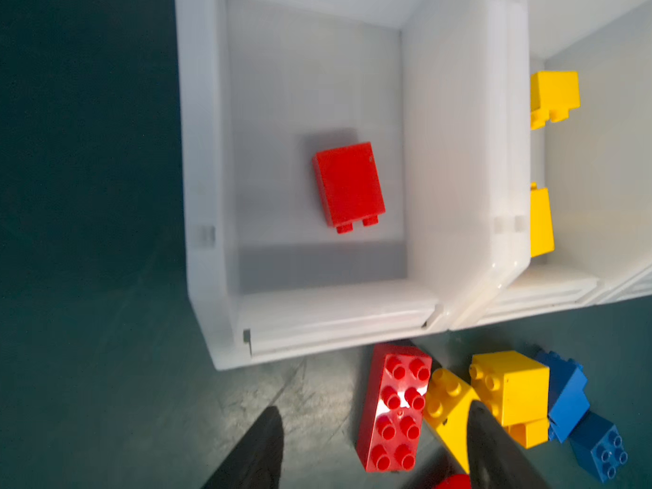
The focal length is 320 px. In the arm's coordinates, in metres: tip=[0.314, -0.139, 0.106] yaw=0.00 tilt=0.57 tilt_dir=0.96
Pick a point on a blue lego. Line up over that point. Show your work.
Blue lego: at (569, 405)
Going straight down, the gripper lands at: (325, 340)
Offset right in the picture ≈ 0.178 m
Offset up in the picture ≈ -0.068 m
Picture right, in the arm's axes = (cos(yaw), sin(yaw)) = (cos(0.00), sin(0.00)) = (1.000, 0.000)
Picture up, in the arm's axes = (-sin(yaw), cos(yaw)) = (0.000, 1.000)
Move = offset right × picture right + offset up × picture up = 0.178 × (1.000, 0.000) + (-0.068) × (0.000, 1.000) = (0.178, -0.068) m
New position = tip + move = (0.314, -0.139) + (0.178, -0.068) = (0.492, -0.207) m
Distance to move = √(0.178² + (-0.068)²) = 0.191 m
Lined up already (within 0.02 m)? 0.191 ≥ 0.02, so no
